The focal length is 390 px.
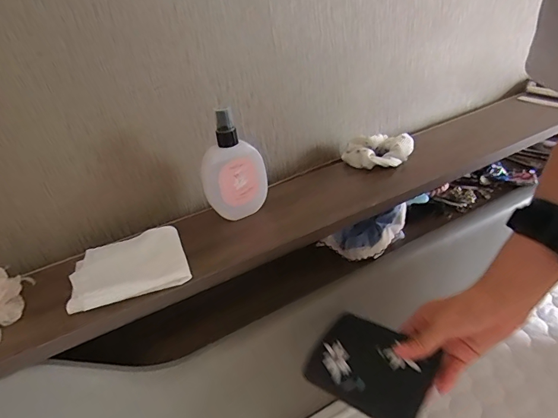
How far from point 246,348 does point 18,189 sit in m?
0.29

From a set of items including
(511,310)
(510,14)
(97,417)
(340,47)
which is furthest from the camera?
(510,14)

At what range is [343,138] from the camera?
0.57 m

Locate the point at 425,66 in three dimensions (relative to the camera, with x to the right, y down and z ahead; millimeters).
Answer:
(221, -214, 588)

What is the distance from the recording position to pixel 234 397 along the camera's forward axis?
458mm

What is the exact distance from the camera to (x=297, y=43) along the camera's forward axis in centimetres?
47.3

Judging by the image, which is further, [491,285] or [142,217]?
[142,217]

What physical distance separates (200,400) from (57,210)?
0.865ft

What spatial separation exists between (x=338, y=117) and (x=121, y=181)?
29.9cm

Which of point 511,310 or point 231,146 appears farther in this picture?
point 231,146

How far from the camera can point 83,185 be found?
1.414 feet

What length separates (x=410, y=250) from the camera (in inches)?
20.53

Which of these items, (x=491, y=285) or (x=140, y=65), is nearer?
(x=491, y=285)

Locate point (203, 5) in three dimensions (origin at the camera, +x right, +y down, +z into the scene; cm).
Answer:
(-7.9, -21.2, 40.6)

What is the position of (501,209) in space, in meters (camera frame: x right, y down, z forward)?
(0.328, 0.001, 0.576)

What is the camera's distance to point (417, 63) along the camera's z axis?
576 millimetres

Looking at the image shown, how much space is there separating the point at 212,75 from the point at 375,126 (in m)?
0.27

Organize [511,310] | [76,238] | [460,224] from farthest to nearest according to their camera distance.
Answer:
[460,224], [76,238], [511,310]

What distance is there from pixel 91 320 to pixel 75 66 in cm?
24.1

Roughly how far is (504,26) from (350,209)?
0.46 metres

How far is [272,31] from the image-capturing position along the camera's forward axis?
0.45 meters

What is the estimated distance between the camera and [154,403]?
41.9 cm

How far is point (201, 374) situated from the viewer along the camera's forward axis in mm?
432
